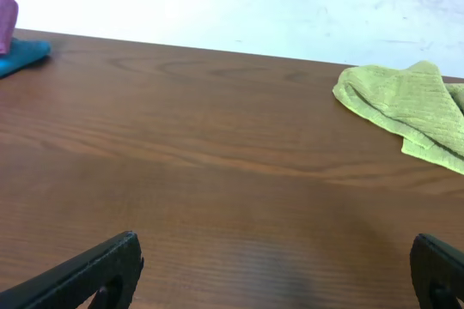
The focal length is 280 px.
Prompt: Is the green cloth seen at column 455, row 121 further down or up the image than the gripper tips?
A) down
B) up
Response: B) up

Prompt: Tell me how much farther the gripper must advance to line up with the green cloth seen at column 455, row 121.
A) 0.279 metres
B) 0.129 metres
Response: A) 0.279 metres

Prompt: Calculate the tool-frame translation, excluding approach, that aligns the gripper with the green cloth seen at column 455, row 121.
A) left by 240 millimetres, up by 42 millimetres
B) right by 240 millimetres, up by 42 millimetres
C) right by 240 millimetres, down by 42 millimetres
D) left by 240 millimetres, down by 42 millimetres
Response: C) right by 240 millimetres, down by 42 millimetres

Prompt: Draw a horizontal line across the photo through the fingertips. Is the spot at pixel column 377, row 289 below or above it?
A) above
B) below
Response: B) below

